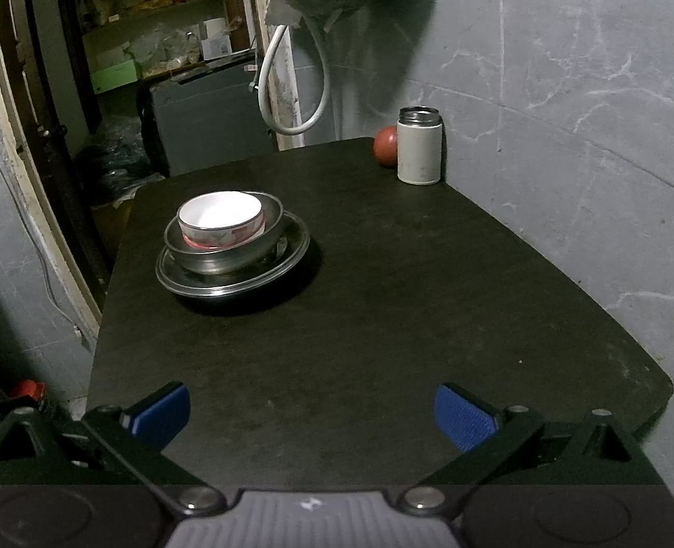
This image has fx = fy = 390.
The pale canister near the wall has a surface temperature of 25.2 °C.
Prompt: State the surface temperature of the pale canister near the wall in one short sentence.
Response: The canister's surface temperature is 25.2 °C.

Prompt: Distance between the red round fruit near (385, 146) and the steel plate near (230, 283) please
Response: 37.1cm

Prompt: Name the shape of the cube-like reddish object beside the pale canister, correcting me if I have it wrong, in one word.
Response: Round

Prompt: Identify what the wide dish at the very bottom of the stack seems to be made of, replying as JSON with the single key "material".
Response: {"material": "metal"}

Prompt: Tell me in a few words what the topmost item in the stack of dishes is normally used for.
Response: Holding food or soup

